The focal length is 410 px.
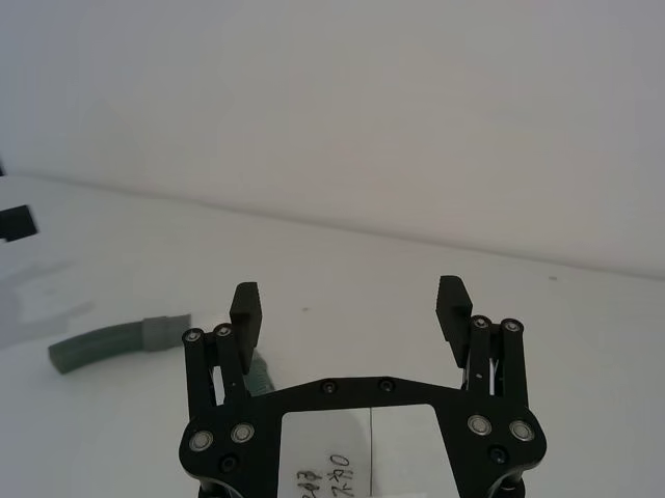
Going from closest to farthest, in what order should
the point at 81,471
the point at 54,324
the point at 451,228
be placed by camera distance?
the point at 81,471 < the point at 54,324 < the point at 451,228

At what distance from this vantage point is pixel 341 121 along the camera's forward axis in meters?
0.429

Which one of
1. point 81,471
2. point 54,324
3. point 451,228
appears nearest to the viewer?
point 81,471

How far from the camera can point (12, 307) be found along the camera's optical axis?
0.354m

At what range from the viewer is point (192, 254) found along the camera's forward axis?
43.6cm

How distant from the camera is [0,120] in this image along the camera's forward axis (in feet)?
1.752

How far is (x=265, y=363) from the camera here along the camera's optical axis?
0.320 m

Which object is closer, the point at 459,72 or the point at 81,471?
the point at 81,471

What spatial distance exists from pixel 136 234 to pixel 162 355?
0.643 feet

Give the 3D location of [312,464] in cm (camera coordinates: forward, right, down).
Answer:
(9.7, -0.5, 5.2)

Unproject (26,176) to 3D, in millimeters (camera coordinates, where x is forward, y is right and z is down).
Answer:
(576, -439, -103)

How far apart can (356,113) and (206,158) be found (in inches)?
7.67

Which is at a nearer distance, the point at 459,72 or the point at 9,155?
the point at 459,72

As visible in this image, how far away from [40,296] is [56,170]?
27.8 cm

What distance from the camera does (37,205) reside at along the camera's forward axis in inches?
20.17

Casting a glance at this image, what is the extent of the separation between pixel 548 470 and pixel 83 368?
0.335 metres

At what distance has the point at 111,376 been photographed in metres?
0.302

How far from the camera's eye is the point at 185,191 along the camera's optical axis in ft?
1.752

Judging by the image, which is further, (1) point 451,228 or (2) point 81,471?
(1) point 451,228

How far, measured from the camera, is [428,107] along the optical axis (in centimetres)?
40.0

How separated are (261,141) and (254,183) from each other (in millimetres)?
57

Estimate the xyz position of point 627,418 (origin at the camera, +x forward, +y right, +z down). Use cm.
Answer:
(29.5, 21.4, 12.4)

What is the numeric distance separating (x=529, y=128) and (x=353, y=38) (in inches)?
7.50
